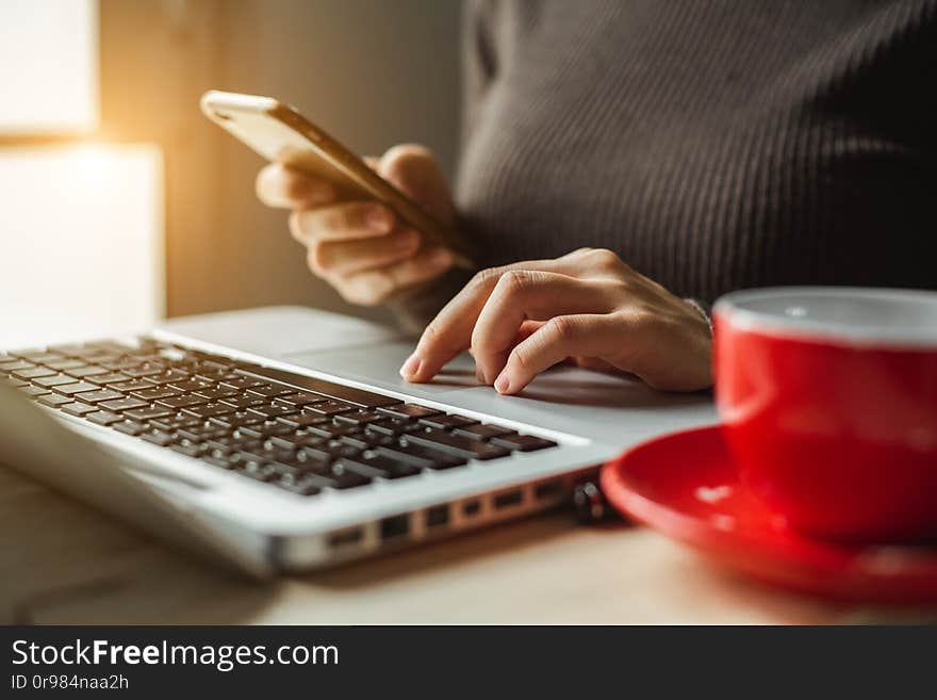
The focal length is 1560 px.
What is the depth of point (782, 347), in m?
0.39
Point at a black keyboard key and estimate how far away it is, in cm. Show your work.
Position in the image: (322, 387)
Endpoints: (236, 370), (398, 402)
Apparent size = √((398 − 236)² + (402 − 370)²) = 165 px
True size ≈ 5.6 cm
Distance = focal length × true size ÷ apparent size = 1560 × 5.6 ÷ 165 = 52.9 cm
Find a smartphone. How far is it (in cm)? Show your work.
Position in the image: (321, 158)
Endpoints: (208, 92), (474, 264)
Apparent size = √((474 − 208)² + (264 − 92)²) = 317 px
True size ≈ 13.0 cm
Distance = focal length × true size ÷ apparent size = 1560 × 13.0 ÷ 317 = 64.0 cm
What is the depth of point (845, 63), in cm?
70.6
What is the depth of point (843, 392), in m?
0.39
